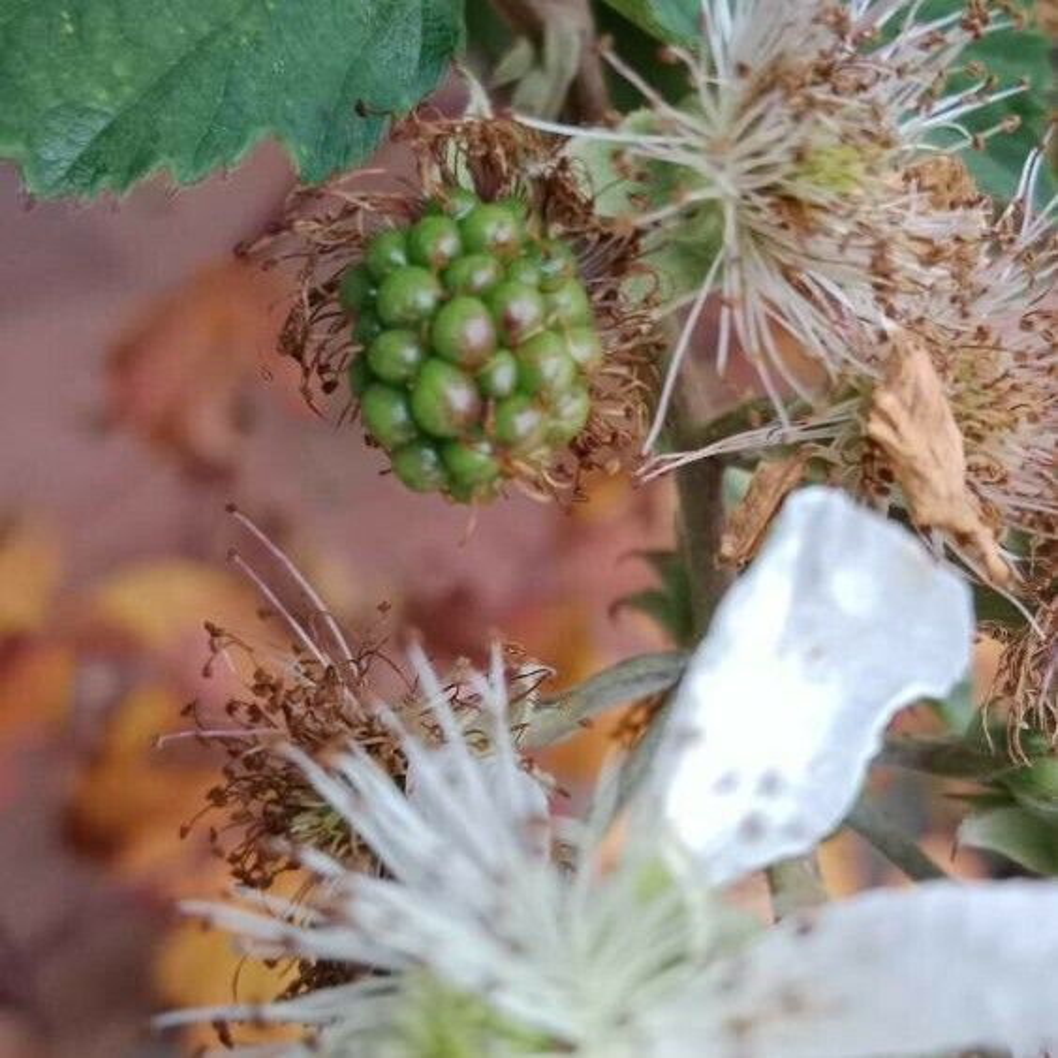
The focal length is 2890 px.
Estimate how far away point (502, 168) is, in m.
0.112
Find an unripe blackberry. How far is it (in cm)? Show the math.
Location: (470, 346)
Edges: (463, 188), (478, 500)
Apparent size = sqrt((478 - 463)**2 + (500 - 188)**2) = 312 px
Physical size ~ 1.1 cm
Depth = focal length * physical size / apparent size = 2890 * 1.1 / 312 = 10.2 cm
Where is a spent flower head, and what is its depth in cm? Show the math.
Location: (951, 403)
Edges: (899, 504), (1057, 200)
Apparent size = sqrt((1057 - 899)**2 + (504 - 200)**2) = 343 px
Physical size ~ 1.4 cm
Depth = focal length * physical size / apparent size = 2890 * 1.4 / 343 = 11.8 cm
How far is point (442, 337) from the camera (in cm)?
10.5
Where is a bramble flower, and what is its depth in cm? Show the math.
Location: (316, 722)
Edges: (290, 989), (361, 632)
Apparent size = sqrt((361 - 290)**2 + (989 - 632)**2) = 364 px
Physical size ~ 1.5 cm
Depth = focal length * physical size / apparent size = 2890 * 1.5 / 364 = 11.9 cm
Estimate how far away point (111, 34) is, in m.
0.116
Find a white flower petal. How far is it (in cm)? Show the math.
Location: (807, 683)
Edges: (698, 855), (901, 529)
Apparent size = sqrt((901 - 698)**2 + (855 - 529)**2) = 384 px
Physical size ~ 1.3 cm
Depth = focal length * physical size / apparent size = 2890 * 1.3 / 384 = 9.8 cm
